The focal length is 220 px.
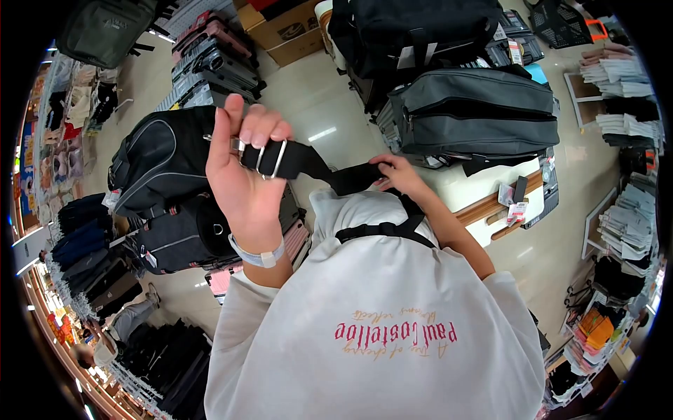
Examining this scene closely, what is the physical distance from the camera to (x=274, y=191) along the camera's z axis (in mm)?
206

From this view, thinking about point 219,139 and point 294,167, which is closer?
point 219,139

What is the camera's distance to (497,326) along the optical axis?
0.172m

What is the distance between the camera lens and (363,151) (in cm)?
129.7

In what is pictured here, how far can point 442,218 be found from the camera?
0.396m

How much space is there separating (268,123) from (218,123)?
0.149 ft

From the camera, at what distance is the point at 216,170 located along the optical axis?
16.5 cm

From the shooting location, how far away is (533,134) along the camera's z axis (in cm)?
35.0

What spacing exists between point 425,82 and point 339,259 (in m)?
0.359

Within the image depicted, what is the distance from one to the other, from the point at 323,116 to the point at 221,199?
47.05 inches

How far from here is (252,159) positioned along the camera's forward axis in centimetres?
19.0

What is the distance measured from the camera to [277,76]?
1157mm

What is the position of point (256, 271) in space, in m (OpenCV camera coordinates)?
(-0.126, 0.097, 0.285)

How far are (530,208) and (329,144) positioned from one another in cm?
112.8

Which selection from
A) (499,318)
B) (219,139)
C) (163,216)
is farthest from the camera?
(163,216)

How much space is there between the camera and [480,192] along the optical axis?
57.3 centimetres

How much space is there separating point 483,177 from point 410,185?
0.347m

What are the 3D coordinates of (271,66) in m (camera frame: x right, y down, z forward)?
(-0.466, -0.891, 1.135)

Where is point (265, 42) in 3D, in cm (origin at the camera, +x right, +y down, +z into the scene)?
(-37.6, -78.2, 77.7)

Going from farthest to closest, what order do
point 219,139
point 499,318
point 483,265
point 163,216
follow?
1. point 163,216
2. point 483,265
3. point 499,318
4. point 219,139

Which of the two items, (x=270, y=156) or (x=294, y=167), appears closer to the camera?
(x=270, y=156)

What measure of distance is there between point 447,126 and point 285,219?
95.3cm

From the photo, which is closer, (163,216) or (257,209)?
(257,209)
